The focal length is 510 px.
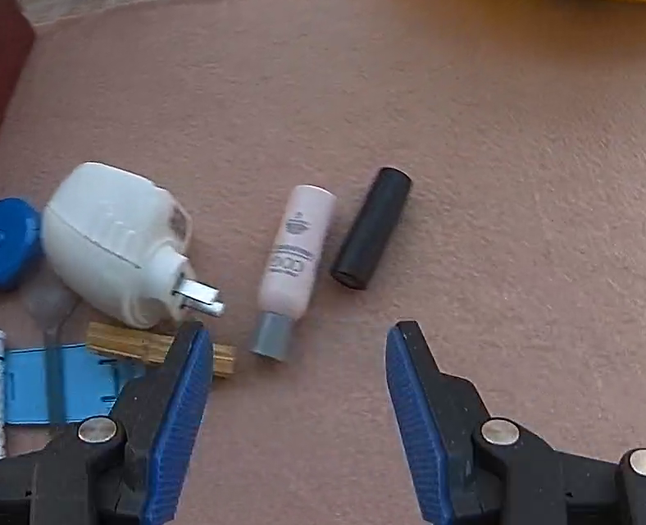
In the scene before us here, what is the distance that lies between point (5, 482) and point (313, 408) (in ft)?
0.45

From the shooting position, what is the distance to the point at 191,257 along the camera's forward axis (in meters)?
0.22

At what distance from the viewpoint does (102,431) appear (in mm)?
77

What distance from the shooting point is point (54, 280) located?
21.8cm

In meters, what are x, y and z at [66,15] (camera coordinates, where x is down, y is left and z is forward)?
(-0.177, 0.188, 0.304)

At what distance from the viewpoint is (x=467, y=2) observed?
270 mm

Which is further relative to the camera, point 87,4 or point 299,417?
point 87,4

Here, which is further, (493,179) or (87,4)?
(87,4)

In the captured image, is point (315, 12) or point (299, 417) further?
point (315, 12)

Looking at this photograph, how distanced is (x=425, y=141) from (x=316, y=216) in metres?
0.07

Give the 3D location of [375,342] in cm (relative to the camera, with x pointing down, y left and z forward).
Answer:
(3.3, -2.1, 20.3)

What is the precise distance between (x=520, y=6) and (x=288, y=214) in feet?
0.66

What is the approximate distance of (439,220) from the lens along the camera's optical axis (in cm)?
22.0

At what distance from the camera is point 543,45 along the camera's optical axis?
0.830 feet

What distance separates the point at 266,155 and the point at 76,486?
196 millimetres

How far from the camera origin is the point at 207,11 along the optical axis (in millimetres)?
285

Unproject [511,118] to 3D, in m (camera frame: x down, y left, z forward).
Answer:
(-0.070, -0.096, 0.236)

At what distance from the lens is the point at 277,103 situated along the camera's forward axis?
0.824 feet

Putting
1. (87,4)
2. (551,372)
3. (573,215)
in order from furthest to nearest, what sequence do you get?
(87,4) → (573,215) → (551,372)

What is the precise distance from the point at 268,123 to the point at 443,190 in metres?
0.09

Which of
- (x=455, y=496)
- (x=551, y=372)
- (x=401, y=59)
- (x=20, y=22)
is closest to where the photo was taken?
(x=455, y=496)

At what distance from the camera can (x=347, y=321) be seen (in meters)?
0.21

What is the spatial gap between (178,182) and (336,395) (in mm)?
127
